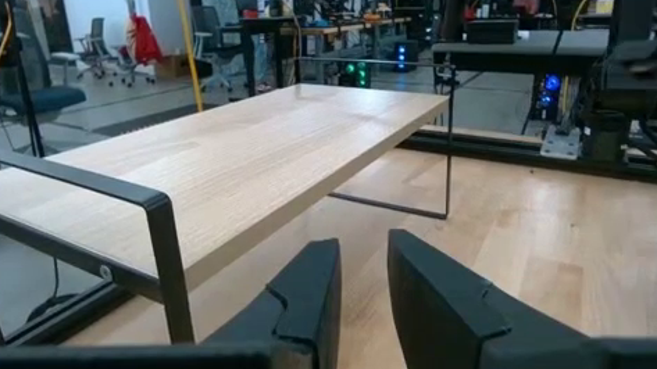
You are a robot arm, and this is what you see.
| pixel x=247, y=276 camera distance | 459 mm |
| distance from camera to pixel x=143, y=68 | 4400 mm |
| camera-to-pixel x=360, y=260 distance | 485 mm |
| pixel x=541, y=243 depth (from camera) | 510 mm |
